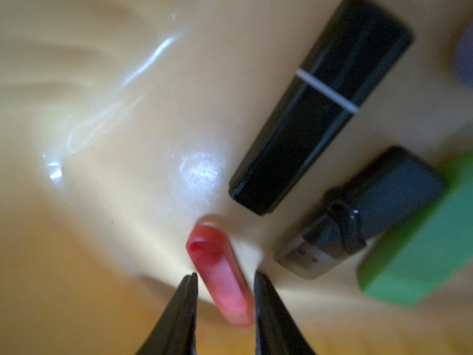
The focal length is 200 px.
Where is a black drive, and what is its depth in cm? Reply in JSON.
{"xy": [313, 122], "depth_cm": 5.5}
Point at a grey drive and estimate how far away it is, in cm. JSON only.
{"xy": [358, 215], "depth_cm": 6.4}
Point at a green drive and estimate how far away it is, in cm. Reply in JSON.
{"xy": [426, 245], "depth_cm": 6.3}
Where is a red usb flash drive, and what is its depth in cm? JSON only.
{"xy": [220, 276], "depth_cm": 8.5}
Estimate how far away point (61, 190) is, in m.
0.09
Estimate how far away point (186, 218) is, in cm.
8.5
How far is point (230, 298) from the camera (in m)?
0.09
